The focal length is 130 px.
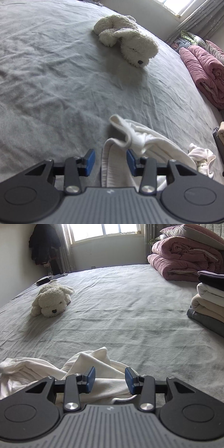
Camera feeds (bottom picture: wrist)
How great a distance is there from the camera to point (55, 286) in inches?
22.92

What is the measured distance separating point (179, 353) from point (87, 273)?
1.226 meters

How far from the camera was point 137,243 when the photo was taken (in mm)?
1848

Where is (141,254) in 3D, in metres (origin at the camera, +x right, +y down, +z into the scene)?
(0.540, -1.490, 1.946)

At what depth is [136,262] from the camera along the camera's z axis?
6.773ft

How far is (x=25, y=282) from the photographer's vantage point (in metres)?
1.780

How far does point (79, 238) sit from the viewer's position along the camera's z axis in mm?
2027

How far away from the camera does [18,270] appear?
5.132ft

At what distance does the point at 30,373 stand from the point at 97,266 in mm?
2489

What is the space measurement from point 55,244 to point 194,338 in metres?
2.631

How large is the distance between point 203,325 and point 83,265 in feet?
8.338

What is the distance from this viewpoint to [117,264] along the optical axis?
2165mm

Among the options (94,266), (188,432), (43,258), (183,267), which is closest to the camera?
(188,432)

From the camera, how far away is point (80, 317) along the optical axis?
45.3 cm

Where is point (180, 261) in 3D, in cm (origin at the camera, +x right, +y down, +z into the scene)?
(44.4, -48.5, 64.0)

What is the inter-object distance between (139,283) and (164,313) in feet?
1.206

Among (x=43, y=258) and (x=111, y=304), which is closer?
(x=111, y=304)

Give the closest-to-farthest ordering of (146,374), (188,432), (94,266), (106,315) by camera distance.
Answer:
(188,432) → (146,374) → (106,315) → (94,266)

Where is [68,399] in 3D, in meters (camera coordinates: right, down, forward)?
(-0.023, 0.034, 0.060)

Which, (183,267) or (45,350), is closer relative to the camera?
(45,350)

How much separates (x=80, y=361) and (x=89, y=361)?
15mm

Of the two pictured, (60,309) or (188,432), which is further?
(60,309)

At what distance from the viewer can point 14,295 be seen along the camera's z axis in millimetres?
1590
